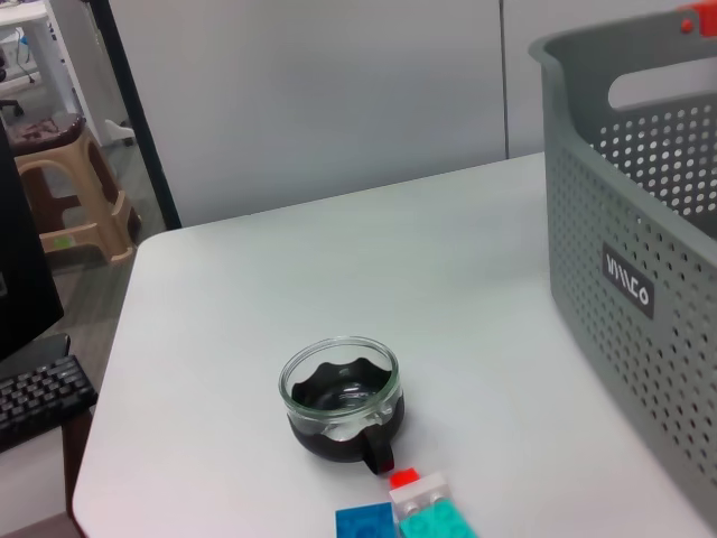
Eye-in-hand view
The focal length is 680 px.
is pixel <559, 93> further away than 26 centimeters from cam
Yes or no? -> yes
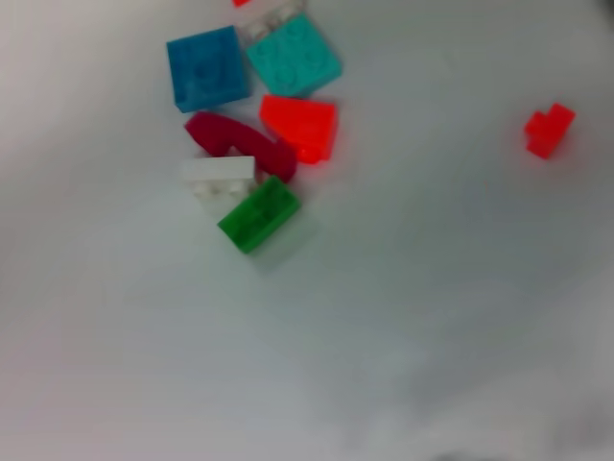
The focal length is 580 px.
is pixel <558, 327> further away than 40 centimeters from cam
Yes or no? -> no
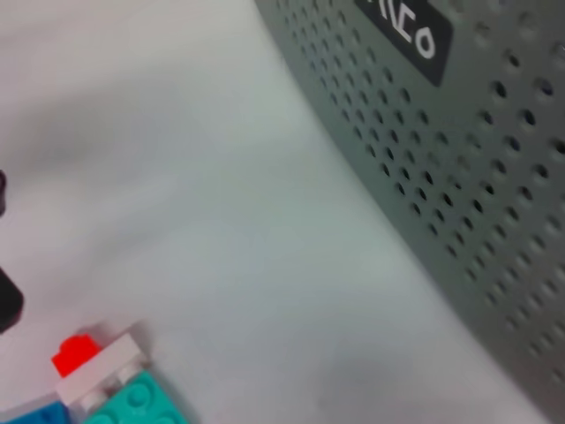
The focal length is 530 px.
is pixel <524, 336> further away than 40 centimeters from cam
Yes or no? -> no
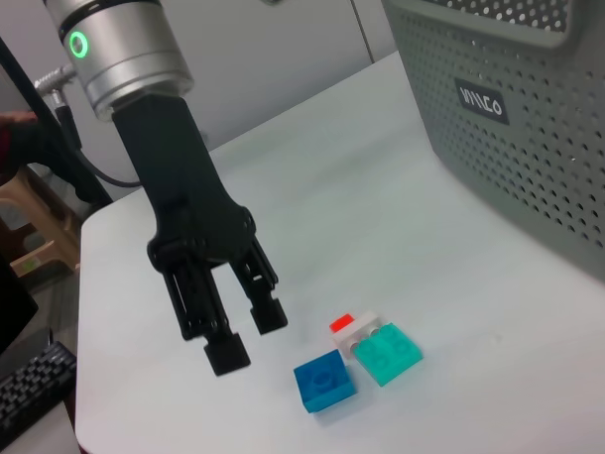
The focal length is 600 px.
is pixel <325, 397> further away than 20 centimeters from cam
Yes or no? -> yes
